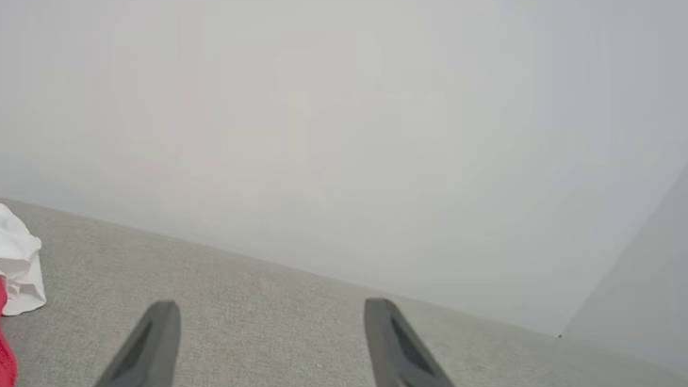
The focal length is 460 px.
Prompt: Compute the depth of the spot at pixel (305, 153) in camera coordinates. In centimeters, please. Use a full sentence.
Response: The spot at pixel (305, 153) sits 58.6 centimeters from the camera.

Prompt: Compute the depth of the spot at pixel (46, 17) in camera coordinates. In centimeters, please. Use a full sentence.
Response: The spot at pixel (46, 17) sits 46.1 centimeters from the camera.

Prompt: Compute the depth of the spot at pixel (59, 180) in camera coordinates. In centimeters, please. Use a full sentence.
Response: The spot at pixel (59, 180) sits 52.9 centimeters from the camera.

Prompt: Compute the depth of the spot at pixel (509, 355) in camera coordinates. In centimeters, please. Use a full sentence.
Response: The spot at pixel (509, 355) sits 41.5 centimeters from the camera.

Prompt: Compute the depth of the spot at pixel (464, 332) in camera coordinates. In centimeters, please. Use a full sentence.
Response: The spot at pixel (464, 332) sits 42.6 centimeters from the camera.

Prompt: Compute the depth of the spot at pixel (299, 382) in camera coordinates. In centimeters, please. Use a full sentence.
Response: The spot at pixel (299, 382) sits 29.9 centimeters from the camera.

